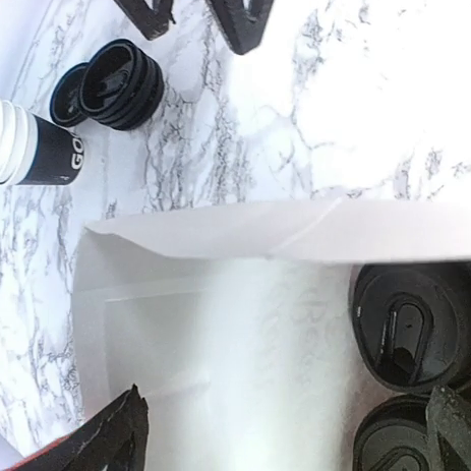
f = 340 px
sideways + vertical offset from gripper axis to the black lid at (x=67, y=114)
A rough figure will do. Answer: 0.28 metres left / 0.07 metres up
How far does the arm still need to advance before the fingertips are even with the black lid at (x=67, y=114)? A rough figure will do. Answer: approximately 0.34 metres
